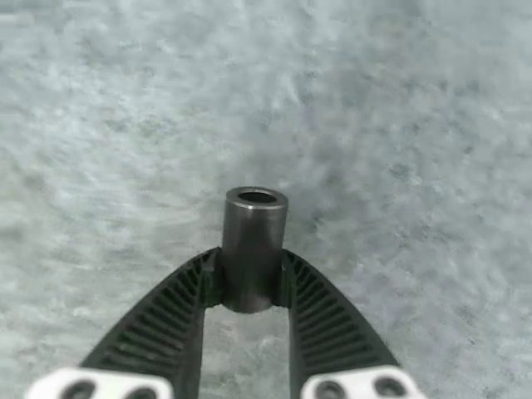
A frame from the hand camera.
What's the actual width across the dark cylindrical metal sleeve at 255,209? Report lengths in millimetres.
About 19 mm
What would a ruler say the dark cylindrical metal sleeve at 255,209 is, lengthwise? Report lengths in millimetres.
About 40 mm
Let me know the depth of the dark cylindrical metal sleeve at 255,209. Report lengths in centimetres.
About 10.9 cm
